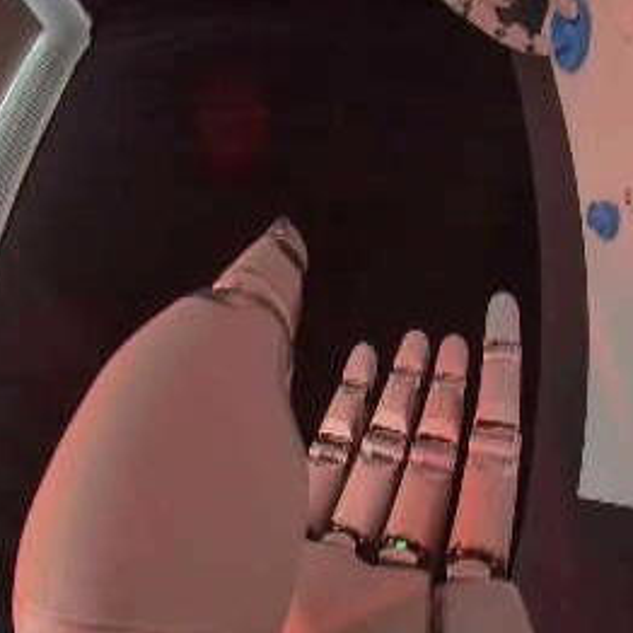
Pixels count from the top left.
Query: I'd like the distance from the camera to the spot at pixel (184,8). Answer in inches.
Result: 44.1 inches.
Query: I'd like the distance from the camera to the spot at pixel (71,47). Answer in inches.
Result: 51.1 inches.
Query: I'd like the distance from the camera to the spot at pixel (237,141). Answer in inches.
Result: 31.3 inches.
Query: I'd like the distance from the camera to the spot at pixel (6,100). Answer in inches.
Result: 39.1 inches.
Query: I'd like the distance from the camera to the spot at pixel (126,274). Answer in inches.
Result: 29.0 inches.
Query: I'd like the distance from the camera to the spot at pixel (27,235). Answer in inches.
Result: 34.9 inches.
